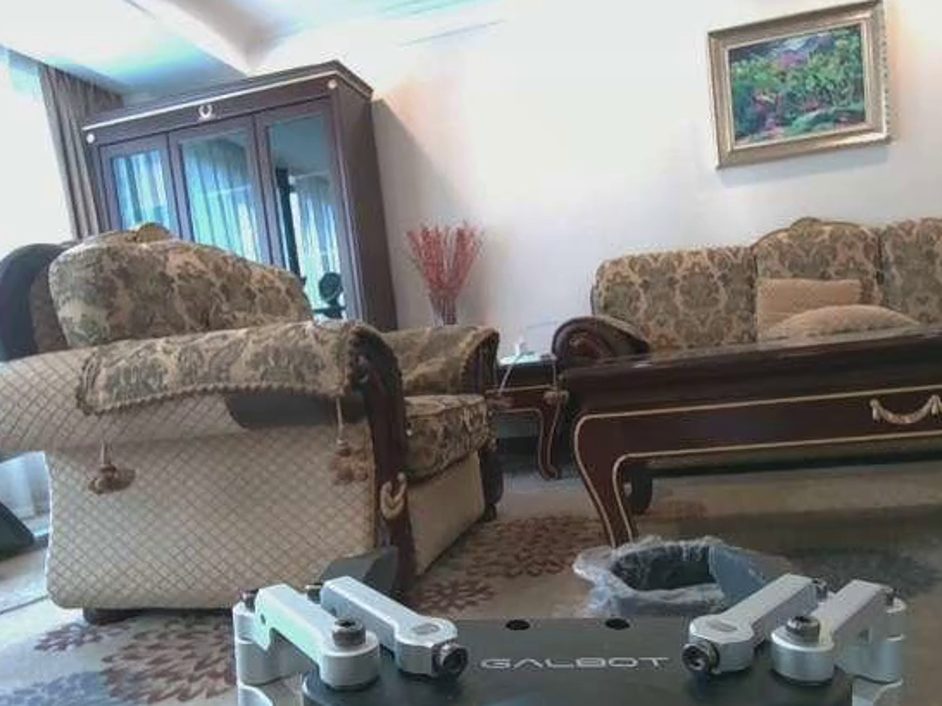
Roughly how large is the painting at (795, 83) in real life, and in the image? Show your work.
True size: about 77.6 cm
Endpoints: (713, 97), (883, 70)
Apparent size = sqrt((883 - 713)^2 + (97 - 70)^2) = 172 px
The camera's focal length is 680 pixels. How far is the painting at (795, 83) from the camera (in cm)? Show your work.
Depth = focal length * true size / apparent size = 680 * 77.6 / 172 = 306.8 cm
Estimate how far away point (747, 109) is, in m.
3.324
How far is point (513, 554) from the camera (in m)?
1.897
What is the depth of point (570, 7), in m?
3.477
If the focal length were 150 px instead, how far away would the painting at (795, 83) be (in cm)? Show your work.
Depth = focal length * true size / apparent size = 150 * 77.6 / 172 = 67.7 cm
